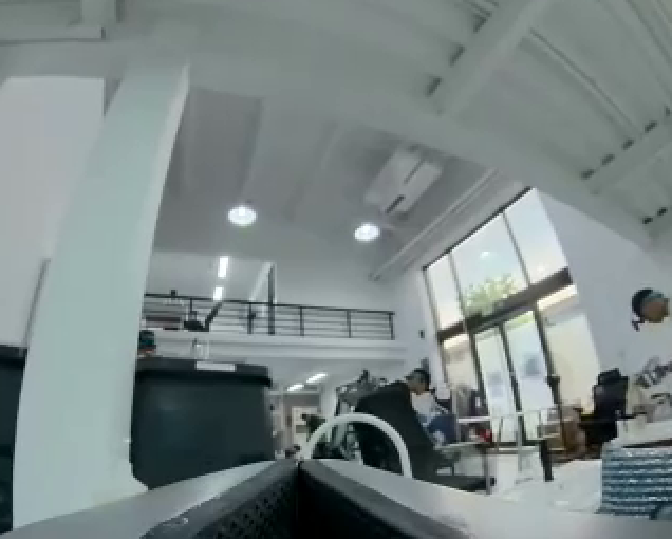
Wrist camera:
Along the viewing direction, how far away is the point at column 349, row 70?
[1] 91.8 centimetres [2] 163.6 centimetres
[2]
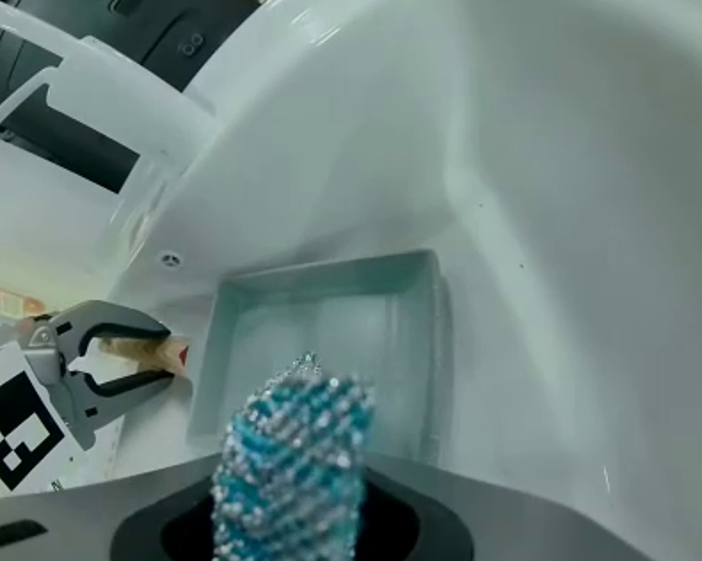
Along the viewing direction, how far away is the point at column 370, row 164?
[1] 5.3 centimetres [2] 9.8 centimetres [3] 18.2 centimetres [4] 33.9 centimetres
[3]
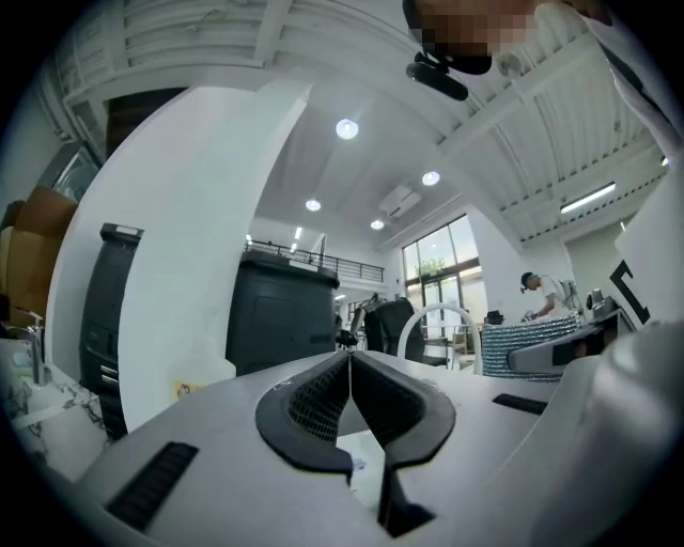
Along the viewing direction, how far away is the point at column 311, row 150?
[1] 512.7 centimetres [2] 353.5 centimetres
[2]
